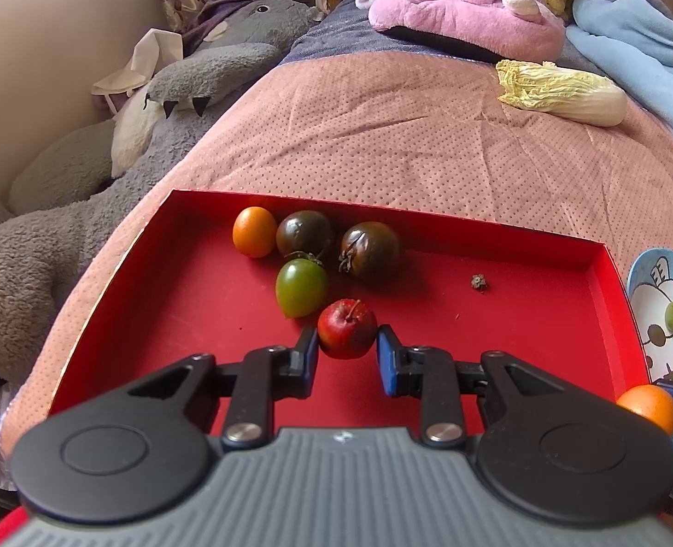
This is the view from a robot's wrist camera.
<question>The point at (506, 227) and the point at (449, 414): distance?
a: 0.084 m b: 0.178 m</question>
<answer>b</answer>
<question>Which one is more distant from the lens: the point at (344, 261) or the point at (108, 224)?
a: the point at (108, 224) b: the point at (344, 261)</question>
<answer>a</answer>
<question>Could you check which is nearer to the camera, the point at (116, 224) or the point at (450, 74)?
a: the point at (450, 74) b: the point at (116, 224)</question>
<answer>a</answer>
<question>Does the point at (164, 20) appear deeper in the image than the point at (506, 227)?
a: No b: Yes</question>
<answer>b</answer>
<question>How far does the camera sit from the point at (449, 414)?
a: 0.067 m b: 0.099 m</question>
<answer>a</answer>
